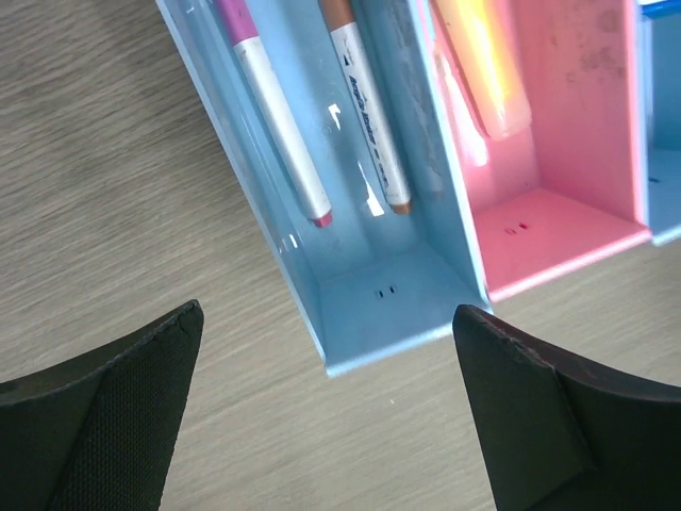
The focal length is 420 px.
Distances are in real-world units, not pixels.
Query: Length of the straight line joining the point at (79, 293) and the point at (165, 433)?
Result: I'd say 14 centimetres.
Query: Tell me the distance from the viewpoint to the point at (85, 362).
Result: Estimated at 9 centimetres.
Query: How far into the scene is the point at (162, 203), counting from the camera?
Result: The point at (162, 203) sits about 21 centimetres away.
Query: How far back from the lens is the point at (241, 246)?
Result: That's 23 centimetres.
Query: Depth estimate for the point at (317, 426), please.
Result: It's about 28 centimetres away.
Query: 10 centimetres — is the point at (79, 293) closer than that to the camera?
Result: no
